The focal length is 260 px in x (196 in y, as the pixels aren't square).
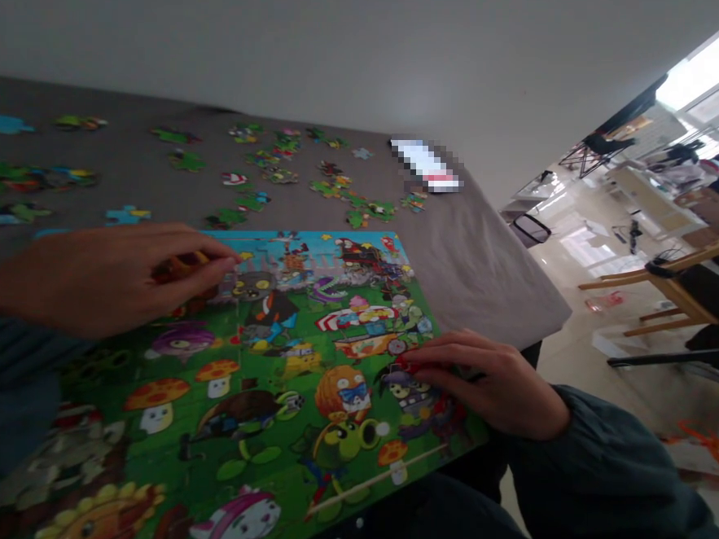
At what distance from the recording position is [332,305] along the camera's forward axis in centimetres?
26.2

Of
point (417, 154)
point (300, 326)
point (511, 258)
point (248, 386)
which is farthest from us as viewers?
point (417, 154)

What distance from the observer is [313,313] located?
25.5cm

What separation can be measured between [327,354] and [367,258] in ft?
0.461

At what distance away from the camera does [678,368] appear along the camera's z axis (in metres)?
1.378

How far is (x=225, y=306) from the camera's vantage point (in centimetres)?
24.4

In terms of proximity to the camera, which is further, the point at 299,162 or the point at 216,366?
the point at 299,162

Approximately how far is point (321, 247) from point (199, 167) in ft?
0.579

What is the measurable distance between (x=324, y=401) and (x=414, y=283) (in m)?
0.168

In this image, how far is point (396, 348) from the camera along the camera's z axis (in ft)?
0.815

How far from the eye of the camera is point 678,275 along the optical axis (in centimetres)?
107.8

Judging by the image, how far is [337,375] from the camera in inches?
8.87

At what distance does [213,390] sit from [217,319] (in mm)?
66

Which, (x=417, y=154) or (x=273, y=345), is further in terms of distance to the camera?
(x=417, y=154)

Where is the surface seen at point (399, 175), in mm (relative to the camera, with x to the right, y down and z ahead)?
(67, -203, 412)

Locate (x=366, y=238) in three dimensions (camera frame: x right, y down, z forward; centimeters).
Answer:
(1.1, -5.1, 32.2)

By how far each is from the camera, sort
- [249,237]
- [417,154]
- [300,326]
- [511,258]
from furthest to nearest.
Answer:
[417,154]
[511,258]
[249,237]
[300,326]

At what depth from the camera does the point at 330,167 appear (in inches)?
14.96

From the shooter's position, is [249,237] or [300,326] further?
[249,237]

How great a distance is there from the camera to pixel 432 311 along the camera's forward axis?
285mm

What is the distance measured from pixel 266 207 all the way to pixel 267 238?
0.056 metres

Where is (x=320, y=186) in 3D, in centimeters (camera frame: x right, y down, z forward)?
(-4.7, -14.5, 35.5)

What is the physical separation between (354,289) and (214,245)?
0.425 feet
